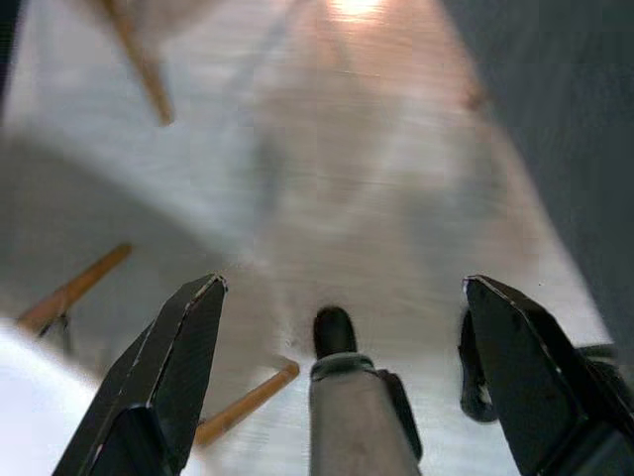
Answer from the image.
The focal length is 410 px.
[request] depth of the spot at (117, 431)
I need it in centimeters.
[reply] About 6.3 cm.
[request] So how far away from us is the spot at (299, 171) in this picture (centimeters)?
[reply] About 66.3 cm.
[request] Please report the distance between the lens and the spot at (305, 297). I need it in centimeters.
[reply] About 65.3 cm.
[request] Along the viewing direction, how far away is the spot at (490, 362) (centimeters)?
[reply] About 9.6 cm.
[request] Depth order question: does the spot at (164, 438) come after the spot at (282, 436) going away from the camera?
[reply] Nope.
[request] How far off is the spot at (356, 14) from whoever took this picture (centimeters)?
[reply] About 65.9 cm.
